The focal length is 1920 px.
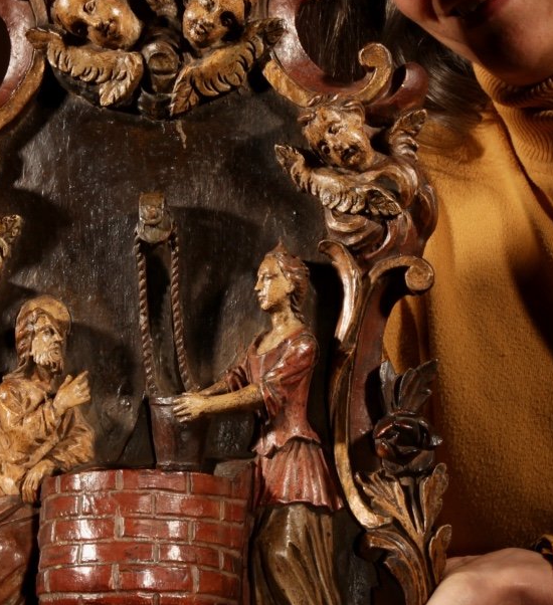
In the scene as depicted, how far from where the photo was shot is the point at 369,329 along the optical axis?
1.07 metres

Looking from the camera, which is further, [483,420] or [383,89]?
[483,420]

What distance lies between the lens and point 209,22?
1.09 meters

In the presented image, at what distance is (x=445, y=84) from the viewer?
4.58 feet

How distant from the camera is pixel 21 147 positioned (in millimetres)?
1119

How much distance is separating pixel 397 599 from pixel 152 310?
219mm

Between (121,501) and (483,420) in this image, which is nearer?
(121,501)

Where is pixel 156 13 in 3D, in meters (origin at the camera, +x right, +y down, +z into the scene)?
(-0.07, -0.17, 1.11)

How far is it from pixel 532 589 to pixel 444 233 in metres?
0.32

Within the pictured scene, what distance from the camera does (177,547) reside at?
1024 mm

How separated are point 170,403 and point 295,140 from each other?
6.6 inches

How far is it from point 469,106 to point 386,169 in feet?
1.11

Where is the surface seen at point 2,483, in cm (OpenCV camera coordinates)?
(-15, 10, 106)

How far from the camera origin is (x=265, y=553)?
105cm

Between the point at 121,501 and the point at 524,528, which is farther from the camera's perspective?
the point at 524,528

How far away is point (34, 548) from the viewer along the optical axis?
3.47 ft

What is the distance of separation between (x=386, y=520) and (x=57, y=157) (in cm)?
29

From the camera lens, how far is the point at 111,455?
1.09 metres

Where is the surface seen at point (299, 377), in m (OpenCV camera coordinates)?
(0.01, 0.04, 1.06)

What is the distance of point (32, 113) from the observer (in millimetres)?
1121

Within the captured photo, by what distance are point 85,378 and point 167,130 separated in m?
0.16
